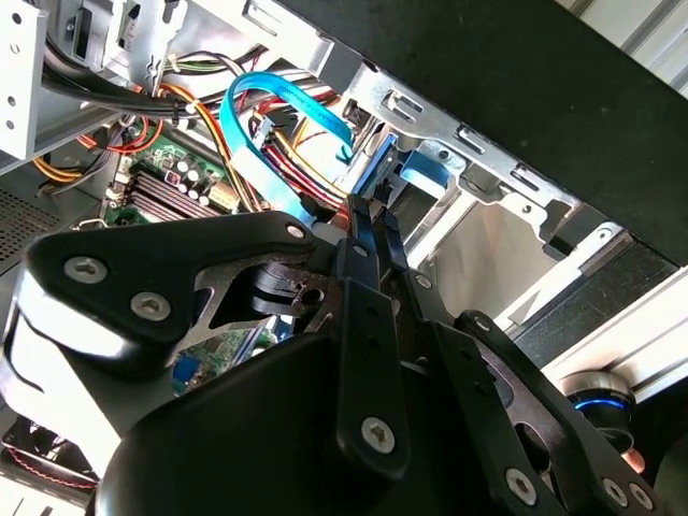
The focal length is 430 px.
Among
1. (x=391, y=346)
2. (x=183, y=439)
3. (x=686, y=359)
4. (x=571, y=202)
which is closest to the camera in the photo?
(x=183, y=439)

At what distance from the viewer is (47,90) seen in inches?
8.31

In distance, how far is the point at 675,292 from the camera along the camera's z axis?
0.340 meters

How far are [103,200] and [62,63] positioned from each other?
19.6cm

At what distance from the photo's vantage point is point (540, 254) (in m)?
0.171

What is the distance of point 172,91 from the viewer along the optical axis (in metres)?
0.256

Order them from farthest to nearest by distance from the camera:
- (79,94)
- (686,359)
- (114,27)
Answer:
(686,359), (114,27), (79,94)

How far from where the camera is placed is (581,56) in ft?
0.354

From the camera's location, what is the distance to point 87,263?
0.237 ft

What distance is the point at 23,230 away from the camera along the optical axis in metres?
0.308

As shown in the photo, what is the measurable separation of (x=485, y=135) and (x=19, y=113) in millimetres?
164

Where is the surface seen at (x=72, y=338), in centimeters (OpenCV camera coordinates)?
(-4.3, 1.3, 6.7)

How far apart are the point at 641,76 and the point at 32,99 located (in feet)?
0.639

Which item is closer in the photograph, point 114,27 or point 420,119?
point 420,119

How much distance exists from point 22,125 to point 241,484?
0.166 meters

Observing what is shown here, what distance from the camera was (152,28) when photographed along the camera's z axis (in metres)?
0.230

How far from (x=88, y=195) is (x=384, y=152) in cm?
31.1

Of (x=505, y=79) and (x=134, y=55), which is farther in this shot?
(x=134, y=55)

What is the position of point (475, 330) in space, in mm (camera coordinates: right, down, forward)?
(37, 21, 117)

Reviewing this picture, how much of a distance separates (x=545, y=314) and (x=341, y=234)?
0.083 meters

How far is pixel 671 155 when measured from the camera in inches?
4.63

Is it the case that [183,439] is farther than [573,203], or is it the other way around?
[573,203]

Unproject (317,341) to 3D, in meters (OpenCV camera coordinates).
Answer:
(-0.005, 0.018, 0.088)
